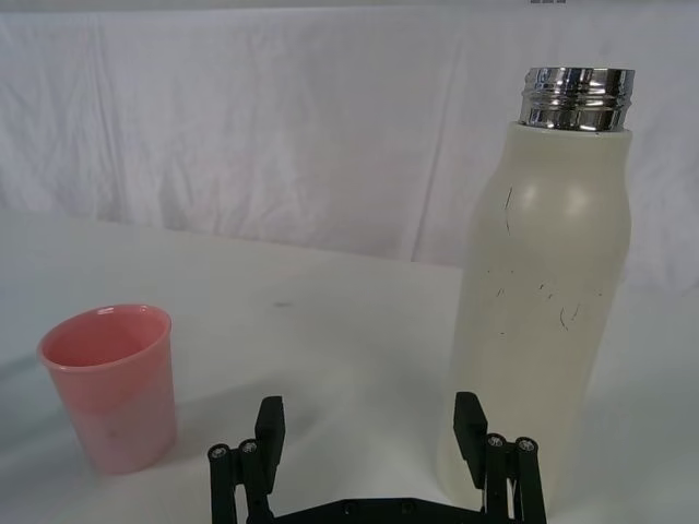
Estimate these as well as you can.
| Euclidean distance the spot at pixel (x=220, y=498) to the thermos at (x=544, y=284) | 0.141m |
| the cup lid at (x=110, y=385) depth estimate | 0.223m |
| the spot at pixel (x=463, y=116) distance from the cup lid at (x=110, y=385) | 0.484m |
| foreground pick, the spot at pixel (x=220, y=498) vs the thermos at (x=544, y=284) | the spot at pixel (x=220, y=498) |
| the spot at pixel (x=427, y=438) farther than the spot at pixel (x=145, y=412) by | 0.043m |
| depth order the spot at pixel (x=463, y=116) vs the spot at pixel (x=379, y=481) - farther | the spot at pixel (x=463, y=116) |
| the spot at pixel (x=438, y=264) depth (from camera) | 0.620m |
